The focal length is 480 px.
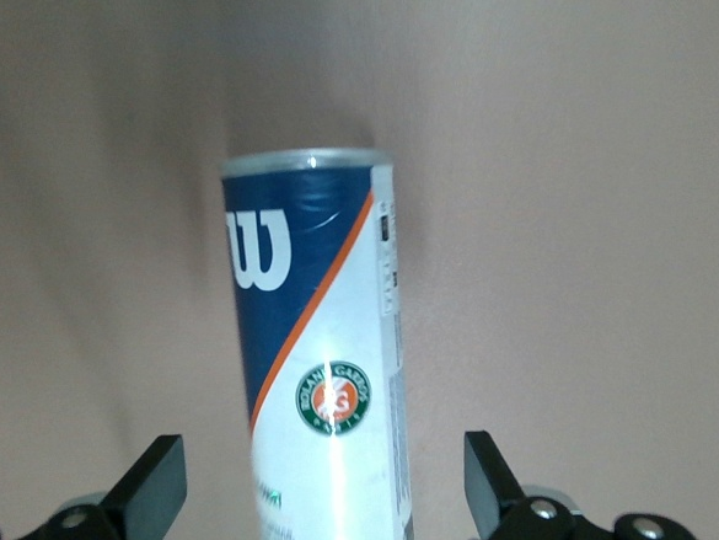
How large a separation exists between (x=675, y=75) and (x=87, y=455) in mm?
362

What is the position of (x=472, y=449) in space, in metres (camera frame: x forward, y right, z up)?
(0.137, 0.033, -0.052)

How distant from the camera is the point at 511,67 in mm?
226

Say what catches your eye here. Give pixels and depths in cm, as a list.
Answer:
- can (318, 378): 15.9 cm

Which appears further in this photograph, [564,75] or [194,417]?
[194,417]

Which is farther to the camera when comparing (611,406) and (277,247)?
(611,406)

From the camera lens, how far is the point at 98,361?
9.81 inches

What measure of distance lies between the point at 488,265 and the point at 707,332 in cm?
12.7

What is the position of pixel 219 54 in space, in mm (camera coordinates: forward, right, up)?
(221, -66, 101)

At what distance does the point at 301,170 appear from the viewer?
150 millimetres

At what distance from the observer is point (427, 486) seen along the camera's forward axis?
27.0cm

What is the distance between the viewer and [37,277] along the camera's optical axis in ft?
0.79

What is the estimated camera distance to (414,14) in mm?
221

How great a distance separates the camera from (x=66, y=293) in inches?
9.53

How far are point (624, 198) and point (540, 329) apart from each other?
0.08 meters

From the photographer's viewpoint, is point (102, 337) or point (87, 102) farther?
point (102, 337)

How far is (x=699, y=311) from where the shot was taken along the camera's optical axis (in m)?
0.25

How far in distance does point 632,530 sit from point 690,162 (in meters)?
0.21
